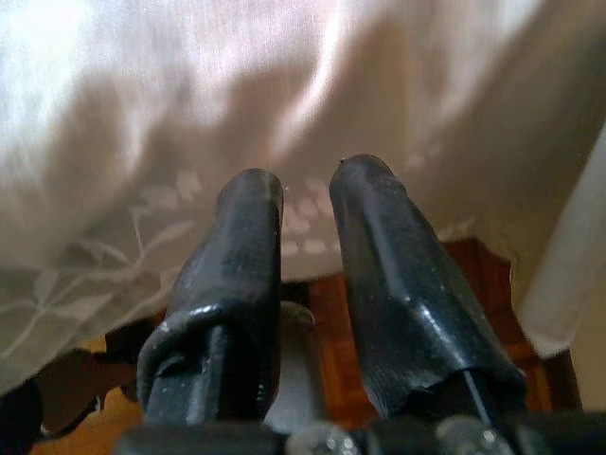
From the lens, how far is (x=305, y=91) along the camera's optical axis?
12.4 centimetres

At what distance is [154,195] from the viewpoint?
15.5cm

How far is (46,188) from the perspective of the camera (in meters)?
0.131

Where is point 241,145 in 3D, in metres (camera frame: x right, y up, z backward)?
(-0.021, 0.028, -0.136)

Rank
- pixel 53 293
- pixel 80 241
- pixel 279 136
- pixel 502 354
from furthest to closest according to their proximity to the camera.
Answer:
pixel 53 293 → pixel 80 241 → pixel 279 136 → pixel 502 354

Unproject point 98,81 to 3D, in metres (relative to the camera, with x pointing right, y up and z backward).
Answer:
(-0.058, 0.042, -0.109)

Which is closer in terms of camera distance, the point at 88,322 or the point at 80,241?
the point at 80,241

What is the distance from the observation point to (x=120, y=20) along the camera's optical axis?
10.6cm

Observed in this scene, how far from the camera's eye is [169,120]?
12.1 centimetres

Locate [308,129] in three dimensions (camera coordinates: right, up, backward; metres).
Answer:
(0.003, 0.034, -0.134)

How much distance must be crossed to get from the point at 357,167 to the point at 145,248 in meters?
0.138

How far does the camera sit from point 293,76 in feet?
0.394

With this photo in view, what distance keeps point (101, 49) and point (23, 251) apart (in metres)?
0.096

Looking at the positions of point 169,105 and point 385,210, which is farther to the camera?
point 169,105

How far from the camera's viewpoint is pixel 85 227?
0.523ft

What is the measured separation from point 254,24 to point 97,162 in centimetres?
6.9

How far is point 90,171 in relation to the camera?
130 mm

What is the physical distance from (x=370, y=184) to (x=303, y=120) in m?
0.060

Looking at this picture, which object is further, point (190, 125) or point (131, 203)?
point (131, 203)

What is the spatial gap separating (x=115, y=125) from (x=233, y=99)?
0.038 m

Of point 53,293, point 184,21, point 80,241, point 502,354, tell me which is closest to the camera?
point 502,354

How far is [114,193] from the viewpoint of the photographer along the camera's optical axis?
0.144 m

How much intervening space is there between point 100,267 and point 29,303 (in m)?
0.049
